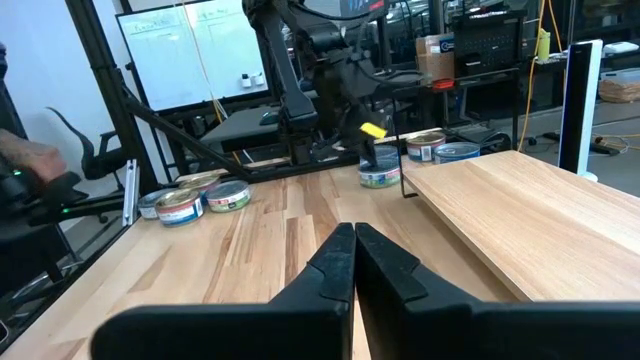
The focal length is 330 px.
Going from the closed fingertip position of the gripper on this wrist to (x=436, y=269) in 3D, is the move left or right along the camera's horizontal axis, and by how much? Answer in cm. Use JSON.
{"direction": "right", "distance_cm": 11.6}

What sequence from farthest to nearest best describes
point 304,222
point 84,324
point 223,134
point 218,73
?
point 218,73 > point 223,134 > point 304,222 > point 84,324

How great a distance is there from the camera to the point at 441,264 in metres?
0.376

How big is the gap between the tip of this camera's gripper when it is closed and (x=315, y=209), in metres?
0.464

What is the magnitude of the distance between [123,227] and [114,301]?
28.0 centimetres

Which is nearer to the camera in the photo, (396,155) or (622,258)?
(622,258)

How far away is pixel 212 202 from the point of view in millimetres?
625

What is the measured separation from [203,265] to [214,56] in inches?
137.26

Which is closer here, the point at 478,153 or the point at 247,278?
the point at 247,278

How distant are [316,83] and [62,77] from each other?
3.624m

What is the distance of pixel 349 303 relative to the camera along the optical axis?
2.39 inches

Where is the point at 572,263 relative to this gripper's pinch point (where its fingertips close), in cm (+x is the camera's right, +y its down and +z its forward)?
(20.3, 5.2, 16.8)

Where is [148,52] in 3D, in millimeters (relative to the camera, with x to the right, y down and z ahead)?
(-1914, -1400, 3498)

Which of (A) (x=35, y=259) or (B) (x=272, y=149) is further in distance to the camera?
(A) (x=35, y=259)

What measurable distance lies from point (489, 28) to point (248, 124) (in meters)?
1.469

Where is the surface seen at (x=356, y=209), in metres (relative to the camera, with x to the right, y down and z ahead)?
(0.053, 0.047, 0.544)

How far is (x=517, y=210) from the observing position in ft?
1.221

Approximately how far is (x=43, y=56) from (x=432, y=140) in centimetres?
375.4

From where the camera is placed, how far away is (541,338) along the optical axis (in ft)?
0.117

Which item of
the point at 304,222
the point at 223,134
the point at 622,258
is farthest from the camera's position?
the point at 223,134

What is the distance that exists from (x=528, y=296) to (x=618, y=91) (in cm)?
434.2

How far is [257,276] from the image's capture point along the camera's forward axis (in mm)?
412

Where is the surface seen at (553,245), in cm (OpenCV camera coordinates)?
(21.6, 6.0, 30.4)

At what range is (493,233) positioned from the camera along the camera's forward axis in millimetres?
338

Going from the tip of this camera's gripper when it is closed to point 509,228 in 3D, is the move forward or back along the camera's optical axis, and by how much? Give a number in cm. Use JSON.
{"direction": "forward", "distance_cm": 23.4}

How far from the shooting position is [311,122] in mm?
711

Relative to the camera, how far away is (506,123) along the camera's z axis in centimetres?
215.2
